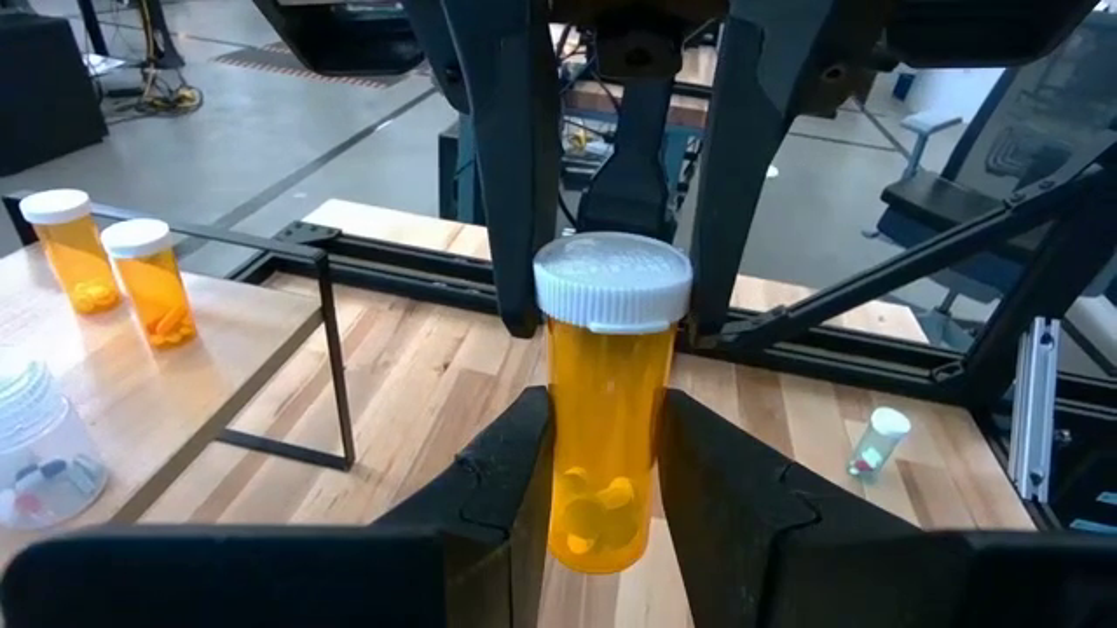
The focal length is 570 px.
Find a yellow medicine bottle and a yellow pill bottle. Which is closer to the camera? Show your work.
Yellow medicine bottle: at (137, 241), depth ≈ 25.8 cm
Yellow pill bottle: at (611, 276), depth ≈ 9.1 cm
Depths: 9.1 < 25.8
Answer: yellow pill bottle
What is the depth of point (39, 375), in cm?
19.0
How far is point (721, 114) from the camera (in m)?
0.107
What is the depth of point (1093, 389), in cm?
54.5
